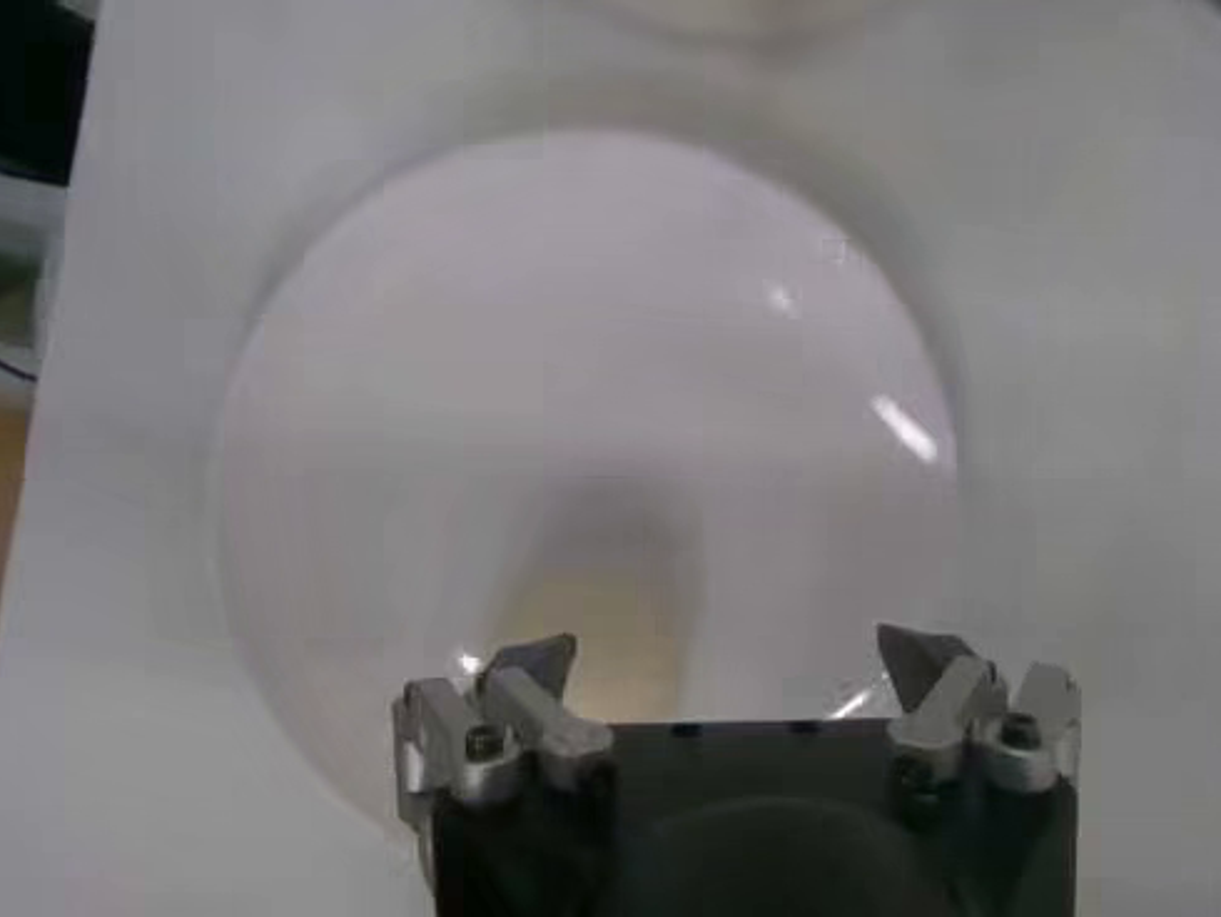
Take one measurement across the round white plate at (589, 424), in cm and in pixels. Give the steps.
Actual size ~ 31.1 cm
Opposite edges: (223, 531), (930, 369)
Apparent size = sqrt((930 - 223)**2 + (531 - 369)**2) = 725 px
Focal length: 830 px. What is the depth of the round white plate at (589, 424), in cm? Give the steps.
Depth = focal length * actual size / apparent size = 830 * 31.1 / 725 = 35.6 cm
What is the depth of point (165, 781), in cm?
33.7
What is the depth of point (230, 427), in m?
0.33
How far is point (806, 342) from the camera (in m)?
0.38
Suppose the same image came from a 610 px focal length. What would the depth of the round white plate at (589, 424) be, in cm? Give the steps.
Depth = focal length * actual size / apparent size = 610 * 31.1 / 725 = 26.2 cm
